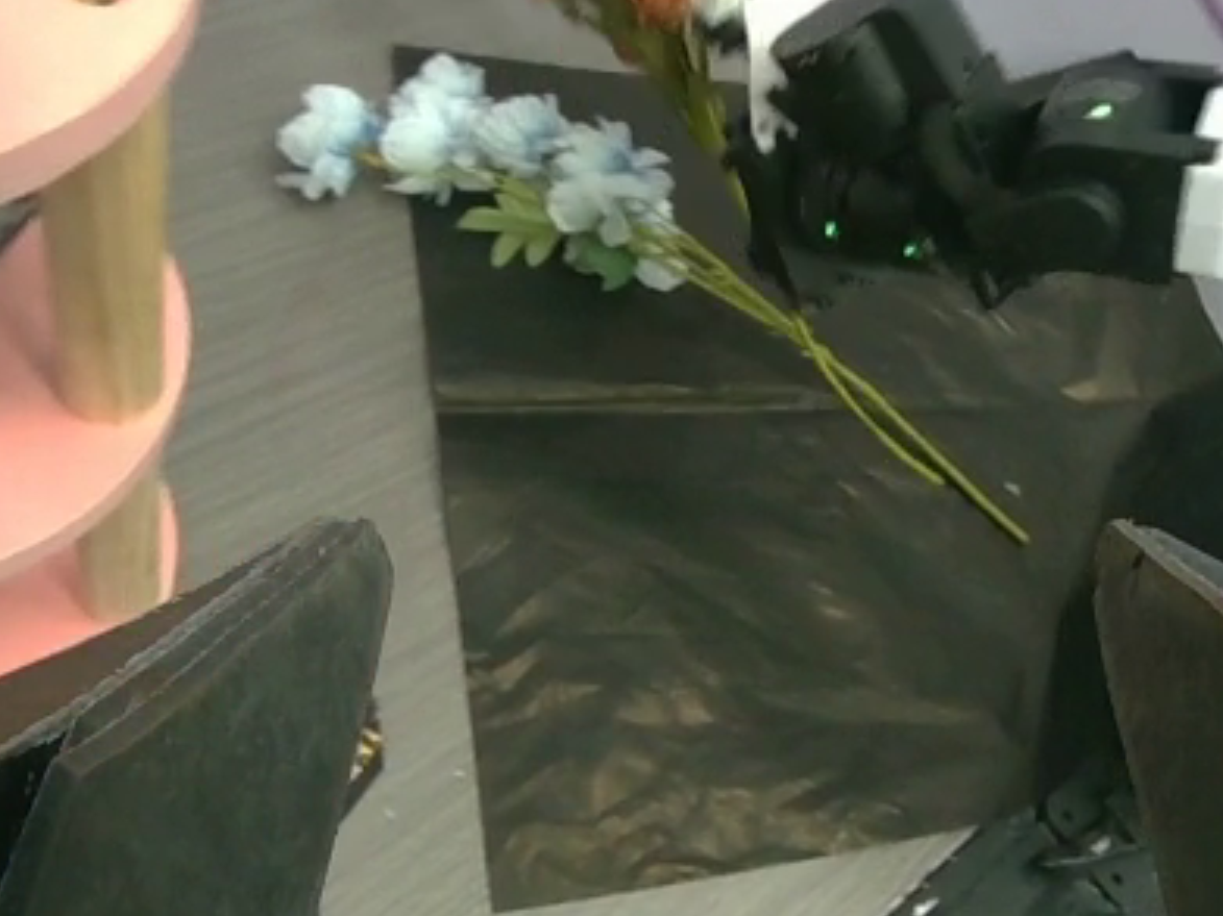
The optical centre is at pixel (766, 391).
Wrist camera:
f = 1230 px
How many inches is the pale blue bloom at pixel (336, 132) from the camera along each axis? The axes are x right, y down, z forward; give signed x, y, z.

(-9.2, -5.5, 26.2)

